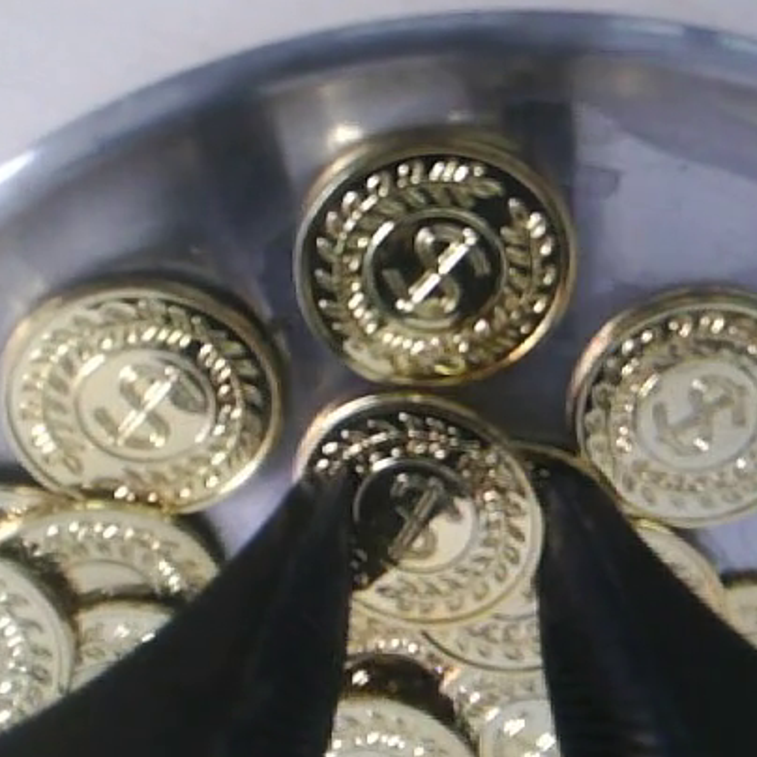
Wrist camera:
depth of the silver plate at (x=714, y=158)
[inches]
About 4.4 in.
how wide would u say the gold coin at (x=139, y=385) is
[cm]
My estimate is 3.4 cm.
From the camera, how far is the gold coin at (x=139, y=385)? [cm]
I'd say 11.7 cm.
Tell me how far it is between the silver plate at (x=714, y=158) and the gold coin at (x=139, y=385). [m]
Estimated: 0.077 m.
